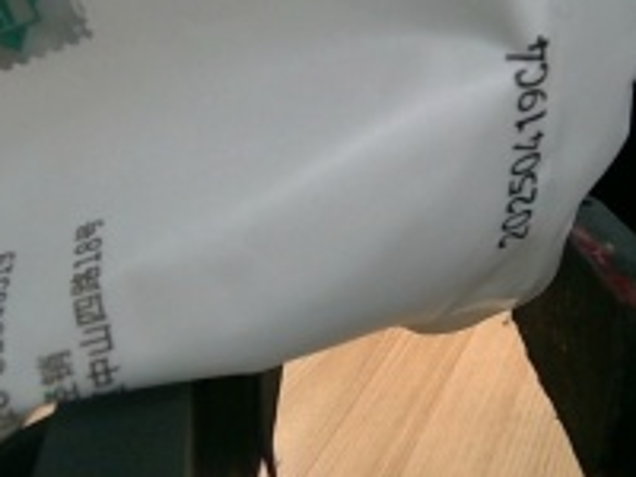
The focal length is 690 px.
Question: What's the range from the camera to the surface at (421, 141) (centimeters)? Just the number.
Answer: 6.2

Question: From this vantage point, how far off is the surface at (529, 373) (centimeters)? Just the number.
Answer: 28.0

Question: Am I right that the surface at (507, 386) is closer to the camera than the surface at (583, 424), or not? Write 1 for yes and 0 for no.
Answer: 0

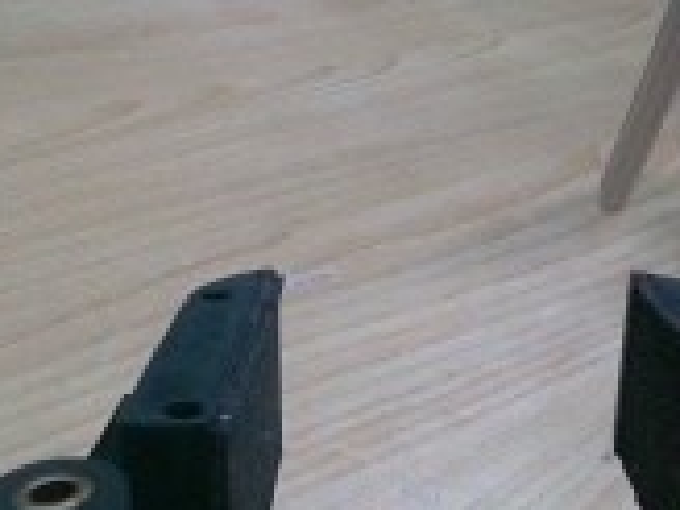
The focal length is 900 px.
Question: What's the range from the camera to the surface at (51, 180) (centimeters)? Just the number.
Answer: 26.5

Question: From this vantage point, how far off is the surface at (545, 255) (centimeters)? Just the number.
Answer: 26.1

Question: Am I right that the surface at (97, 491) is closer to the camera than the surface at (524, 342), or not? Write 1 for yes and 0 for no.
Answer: 1

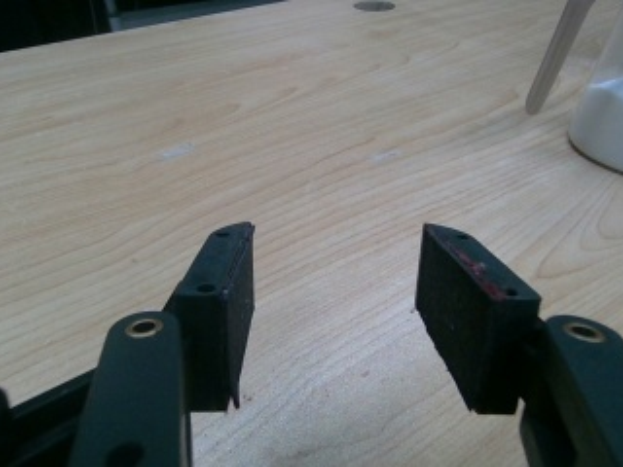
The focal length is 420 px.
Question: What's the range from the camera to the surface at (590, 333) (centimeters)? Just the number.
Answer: 6.8

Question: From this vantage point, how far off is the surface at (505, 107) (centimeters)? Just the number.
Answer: 29.6

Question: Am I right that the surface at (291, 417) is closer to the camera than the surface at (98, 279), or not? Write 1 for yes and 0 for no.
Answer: 1

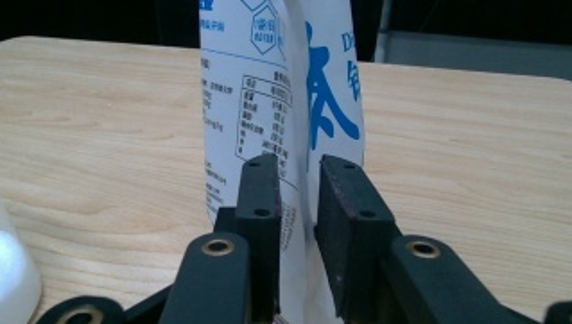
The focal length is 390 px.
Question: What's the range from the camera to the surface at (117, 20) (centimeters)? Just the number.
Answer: 129.6

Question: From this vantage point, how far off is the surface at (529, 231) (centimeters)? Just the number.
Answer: 22.4

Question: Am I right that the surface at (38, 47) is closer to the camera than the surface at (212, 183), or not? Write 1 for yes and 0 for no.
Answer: 0

